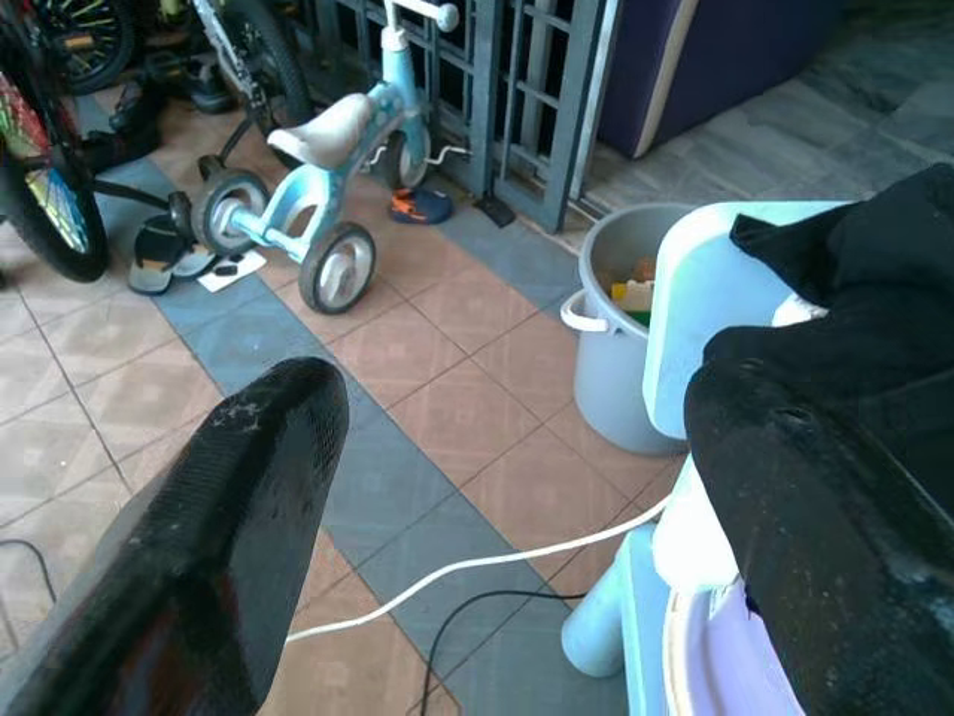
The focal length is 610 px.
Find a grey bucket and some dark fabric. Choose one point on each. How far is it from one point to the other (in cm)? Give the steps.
Grey bucket: pixel (611, 357), depth ≈ 84.9 cm
Dark fabric: pixel (872, 260), depth ≈ 27.9 cm
Difference across the image ≈ 4.5 cm
Depth difference = 84.9 − 27.9 = 57.0 cm
Total distance = √(difference across the image² + depth difference²) = √(4.5² + 57.0²) = 57.2 cm
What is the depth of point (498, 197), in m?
1.370
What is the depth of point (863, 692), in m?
0.062
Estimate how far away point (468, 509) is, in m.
0.924
